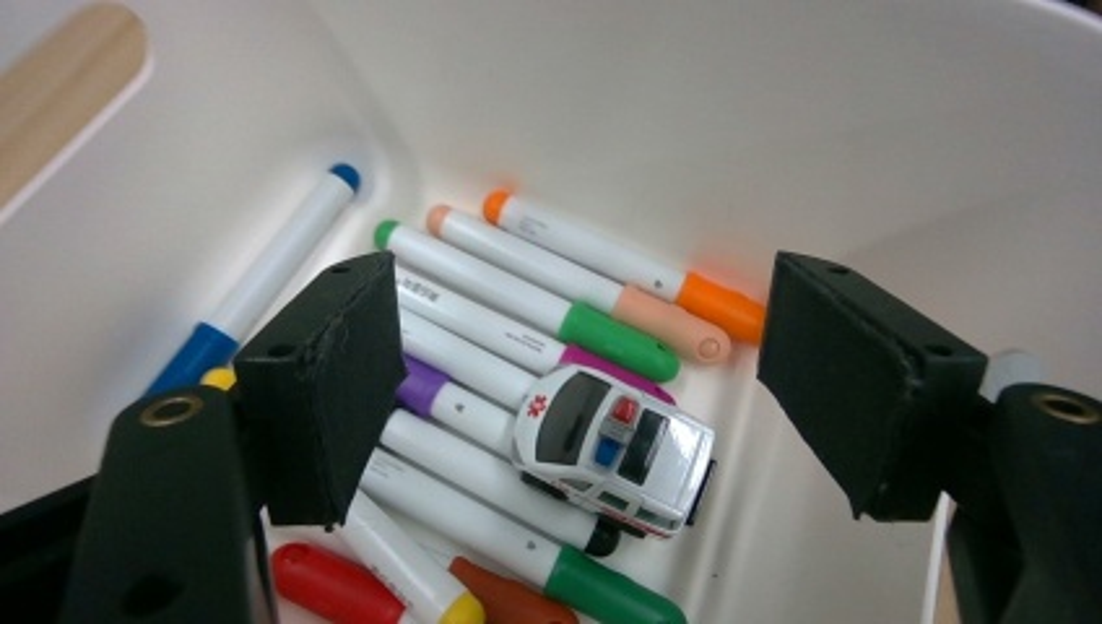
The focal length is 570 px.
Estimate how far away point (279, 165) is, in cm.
22.5
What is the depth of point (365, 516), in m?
0.188
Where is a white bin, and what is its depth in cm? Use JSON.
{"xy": [866, 133], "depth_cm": 14.4}
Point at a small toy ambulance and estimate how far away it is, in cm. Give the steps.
Pixel: (609, 448)
Endpoints: (585, 507), (641, 390)
Size in pixels = √((641 - 585)² + (507 - 390)²) = 130 px
Real size ≈ 4.2 cm
Depth = focal length · real size / size in pixels = 570 · 4.2 / 130 = 18.4 cm
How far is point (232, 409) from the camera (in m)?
0.072
